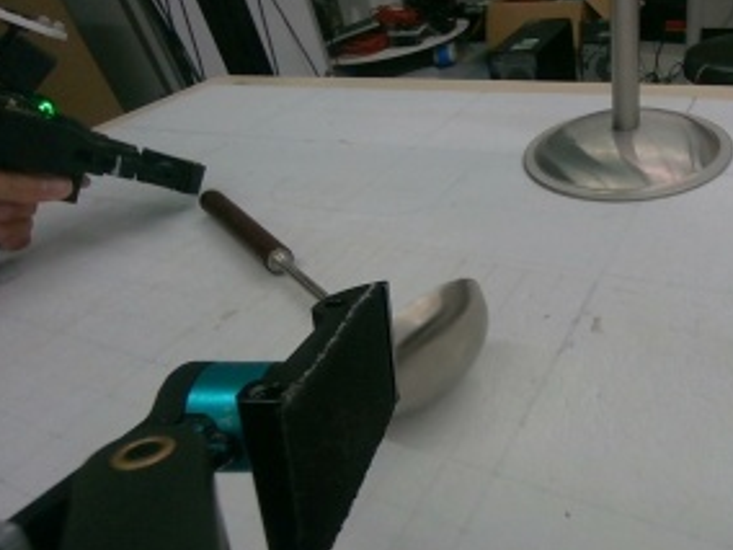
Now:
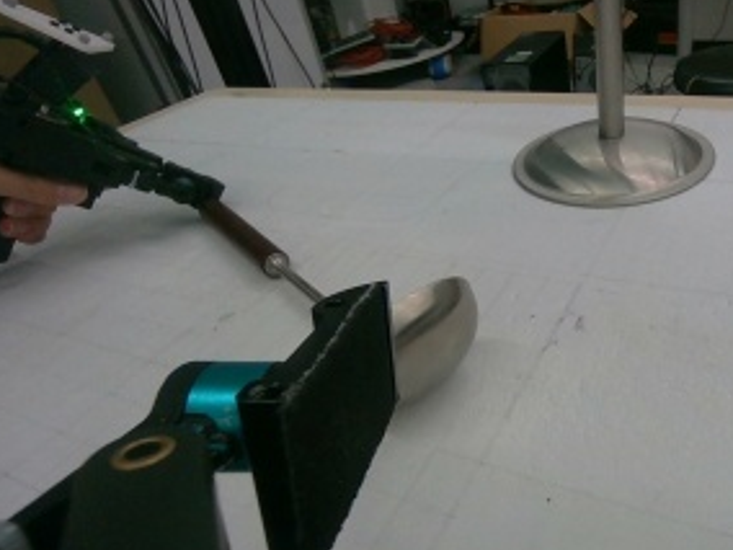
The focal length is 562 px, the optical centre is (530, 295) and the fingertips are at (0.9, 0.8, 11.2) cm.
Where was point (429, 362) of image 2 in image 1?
[438, 370]
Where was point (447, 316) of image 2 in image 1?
[456, 321]
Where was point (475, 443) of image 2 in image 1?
[488, 452]
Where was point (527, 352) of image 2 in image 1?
[542, 355]
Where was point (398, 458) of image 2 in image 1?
[408, 467]
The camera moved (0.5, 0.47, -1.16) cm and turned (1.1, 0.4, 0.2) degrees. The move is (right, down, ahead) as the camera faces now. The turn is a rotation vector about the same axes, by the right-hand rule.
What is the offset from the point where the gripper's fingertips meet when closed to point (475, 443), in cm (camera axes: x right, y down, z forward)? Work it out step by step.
In image 1: (488, 452)
Lens distortion: small
Corrected for the turn = (488, 452) rotated by (-1.1, -0.4, -0.2) degrees = (484, 464)
Parallax in y = 464 - 443 = 21 px
Pixels from centre = 464 - 295 = 169 px
Depth = (focal length * move down - pixels from centre * move ahead) / parallax = (562 * 0.47 - 169 * (-1.16)) / 21 = (264.14 - (-196.04)) / 21 = 460.18 / 21 = 21.9 cm
Right of the camera = (x - centre x) * depth / focal length = (475 - 530) * 21.9 / 562 = -2.1 cm
Down from the camera = (y - centre y) * depth / focal length = (443 - 295) * 21.9 / 562 = 5.8 cm
From the fingertips = (right, down, depth) - fingertips = (-2.1, 5.8, 21.9) - (0.9, 0.8, 11.2) = (-3.0, 5.0, 10.7) cm
Would closing now pinch that exact spot? no
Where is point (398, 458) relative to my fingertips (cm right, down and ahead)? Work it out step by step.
In image 1: (408, 467)
Lens distortion: small
Corrected for the turn = (408, 467) rotated by (-1.1, -0.4, -0.2) degrees = (404, 480)
Parallax in y = 480 - 458 = 22 px
Pixels from centre = 480 - 295 = 185 px
Depth = (focal length * move down - pixels from centre * move ahead) / parallax = (562 * 0.47 - 185 * (-1.16)) / 22 = (264.14 - (-214.6)) / 22 = 478.74 / 22 = 21.8 cm
Right of the camera = (x - centre x) * depth / focal length = (398 - 530) * 21.8 / 562 = -5.1 cm
Down from the camera = (y - centre y) * depth / focal length = (458 - 295) * 21.8 / 562 = 6.3 cm
From the fingertips = (right, down, depth) - fingertips = (-5.1, 6.3, 21.8) - (0.9, 0.8, 11.2) = (-6.0, 5.5, 10.6) cm
Would closing now pinch that exact spot? no
